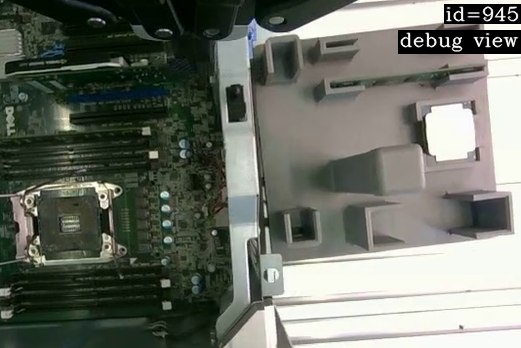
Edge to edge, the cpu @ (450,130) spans 4 centimetres.
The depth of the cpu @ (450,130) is 35 centimetres.
